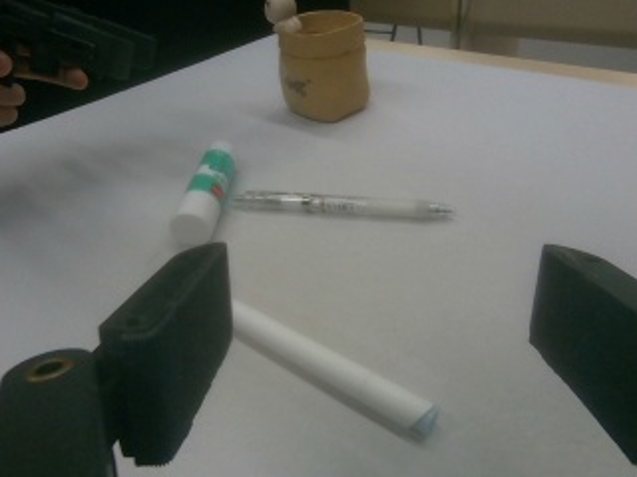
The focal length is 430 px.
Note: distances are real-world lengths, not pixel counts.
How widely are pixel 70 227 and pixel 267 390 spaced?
0.211 meters

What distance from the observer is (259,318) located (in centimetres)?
21.1

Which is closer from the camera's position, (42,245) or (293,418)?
(293,418)

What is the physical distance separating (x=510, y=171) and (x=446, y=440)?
0.661ft

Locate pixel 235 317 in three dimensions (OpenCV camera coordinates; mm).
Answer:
(-40, 39, 216)

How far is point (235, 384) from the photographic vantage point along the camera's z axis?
0.194 meters

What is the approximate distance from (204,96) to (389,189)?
288 mm

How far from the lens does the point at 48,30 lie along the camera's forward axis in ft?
0.845

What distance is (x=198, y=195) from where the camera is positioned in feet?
0.912

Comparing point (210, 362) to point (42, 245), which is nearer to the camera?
point (210, 362)

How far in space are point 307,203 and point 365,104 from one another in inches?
6.35

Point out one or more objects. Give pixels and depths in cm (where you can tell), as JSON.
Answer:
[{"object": "small bear", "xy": [281, 12]}, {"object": "clear pen", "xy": [343, 205]}, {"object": "white tube", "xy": [329, 368], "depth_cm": 18.4}]

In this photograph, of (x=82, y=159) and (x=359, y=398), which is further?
(x=82, y=159)

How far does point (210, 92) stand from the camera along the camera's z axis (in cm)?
49.4

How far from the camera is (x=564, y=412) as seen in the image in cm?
16.2

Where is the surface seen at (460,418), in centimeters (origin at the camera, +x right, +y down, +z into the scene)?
(5.6, 7.1, 16.7)

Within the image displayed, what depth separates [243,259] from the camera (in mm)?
261

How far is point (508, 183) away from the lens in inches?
11.20
